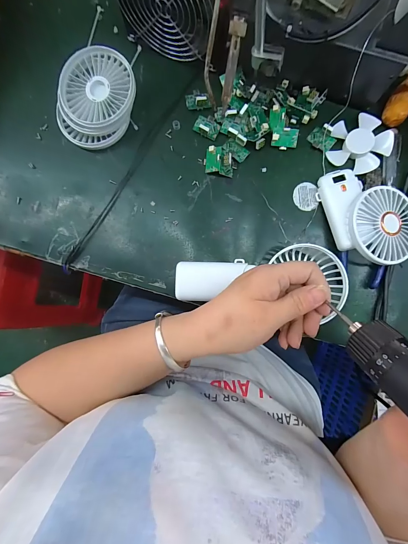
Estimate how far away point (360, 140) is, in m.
0.317
